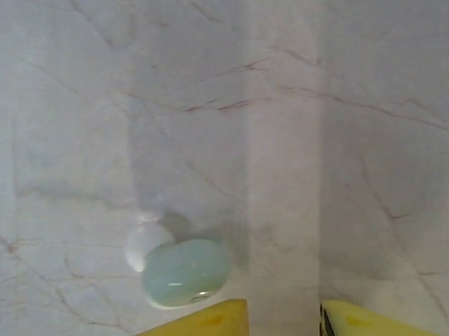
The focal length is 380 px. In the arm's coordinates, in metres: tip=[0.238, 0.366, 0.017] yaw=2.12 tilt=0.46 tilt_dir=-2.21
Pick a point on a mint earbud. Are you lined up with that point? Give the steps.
Mint earbud: at (185, 272)
Going straight down, the gripper lands at: (286, 314)
Offset right in the picture ≈ -0.026 m
Offset up in the picture ≈ 0.010 m
Picture right, in the arm's axes = (cos(yaw), sin(yaw)) = (cos(2.12), sin(2.12)) = (-0.522, 0.853)
Picture up, in the arm's axes = (-sin(yaw), cos(yaw)) = (-0.853, -0.522)
Move = offset right × picture right + offset up × picture up = -0.026 × (-0.522, 0.853) + 0.010 × (-0.853, -0.522) = (0.005, -0.027) m
Target = tip + move = (0.238, 0.366) + (0.005, -0.027) = (0.243, 0.339) m
Distance to move = √(0.005² + (-0.027)²) = 0.027 m
Lined up (within 0.02 m)? 0.027 ≥ 0.02, so no
